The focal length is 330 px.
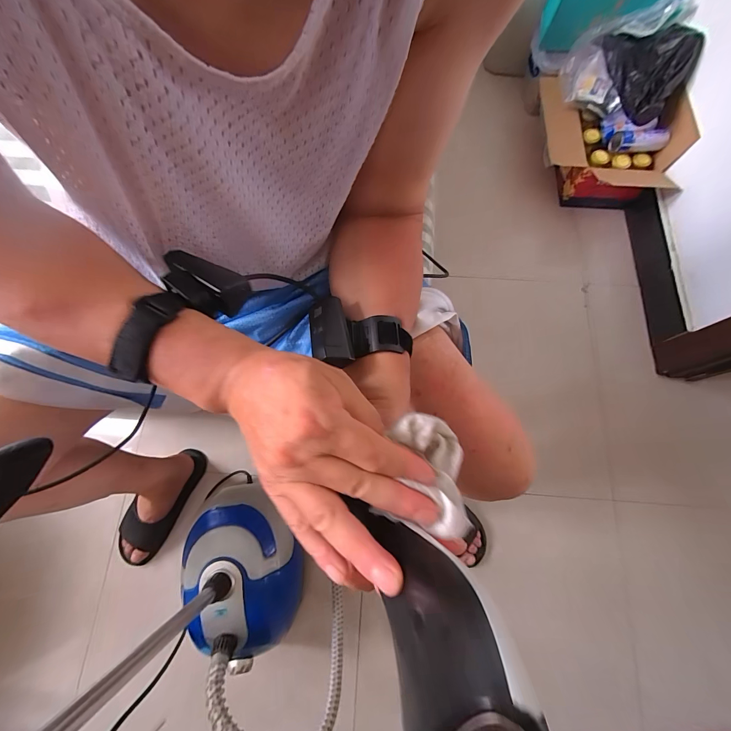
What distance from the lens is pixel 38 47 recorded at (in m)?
0.168

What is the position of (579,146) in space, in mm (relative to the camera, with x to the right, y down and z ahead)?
(671, -688, 1050)

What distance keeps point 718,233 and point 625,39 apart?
0.736 metres

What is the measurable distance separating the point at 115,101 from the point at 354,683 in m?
1.010

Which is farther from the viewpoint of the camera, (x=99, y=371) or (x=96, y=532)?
(x=96, y=532)

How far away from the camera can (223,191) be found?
0.852ft

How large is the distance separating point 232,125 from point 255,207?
0.203 ft

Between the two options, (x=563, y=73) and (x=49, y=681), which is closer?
(x=49, y=681)

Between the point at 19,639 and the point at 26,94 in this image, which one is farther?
the point at 19,639

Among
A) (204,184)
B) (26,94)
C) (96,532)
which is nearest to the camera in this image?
(26,94)

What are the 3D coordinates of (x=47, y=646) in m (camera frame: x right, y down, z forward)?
(-0.728, 0.643, 0.764)

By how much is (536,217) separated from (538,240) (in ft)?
0.298

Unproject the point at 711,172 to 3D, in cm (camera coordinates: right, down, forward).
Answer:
(90.9, -50.7, 87.8)

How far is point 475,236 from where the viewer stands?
1321 millimetres

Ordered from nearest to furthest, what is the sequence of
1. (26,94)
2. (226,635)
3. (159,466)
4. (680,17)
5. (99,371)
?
(26,94), (99,371), (226,635), (159,466), (680,17)

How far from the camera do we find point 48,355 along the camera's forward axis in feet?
1.247

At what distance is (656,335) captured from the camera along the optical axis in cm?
91.9

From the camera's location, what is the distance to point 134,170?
0.245 m

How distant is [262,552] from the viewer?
61.5 cm

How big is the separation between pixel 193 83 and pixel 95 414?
0.454 m

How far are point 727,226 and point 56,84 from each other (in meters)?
1.252

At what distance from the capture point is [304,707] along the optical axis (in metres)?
0.667

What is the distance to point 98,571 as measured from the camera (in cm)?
79.5
